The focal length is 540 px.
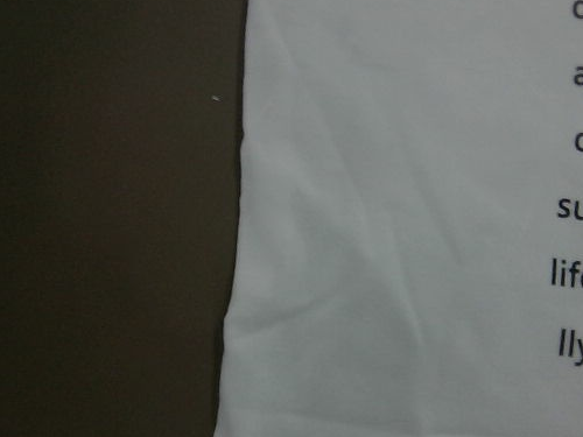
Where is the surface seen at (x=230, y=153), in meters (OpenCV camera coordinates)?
(-0.021, -0.022, 0.184)

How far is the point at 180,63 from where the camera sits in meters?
0.184

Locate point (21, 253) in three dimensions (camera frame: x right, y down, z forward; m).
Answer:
(-0.087, 0.011, 0.176)

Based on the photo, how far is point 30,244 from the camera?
17.7 centimetres

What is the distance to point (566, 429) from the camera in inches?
7.46

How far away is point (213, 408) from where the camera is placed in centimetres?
18.0

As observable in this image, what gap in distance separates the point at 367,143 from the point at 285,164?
0.098 ft

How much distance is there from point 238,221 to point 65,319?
0.211 ft

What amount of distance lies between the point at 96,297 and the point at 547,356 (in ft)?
0.516

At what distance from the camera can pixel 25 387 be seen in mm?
174

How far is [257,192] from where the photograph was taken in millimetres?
183

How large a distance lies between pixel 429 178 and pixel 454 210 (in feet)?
0.046

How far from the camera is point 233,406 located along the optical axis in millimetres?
180

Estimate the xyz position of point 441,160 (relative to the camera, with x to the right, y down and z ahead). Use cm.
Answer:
(5.3, -2.0, 19.1)

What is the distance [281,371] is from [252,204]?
0.188 ft

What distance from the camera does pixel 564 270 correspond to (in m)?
0.193

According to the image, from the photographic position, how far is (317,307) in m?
0.184

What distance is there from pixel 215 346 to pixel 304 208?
5.6 centimetres
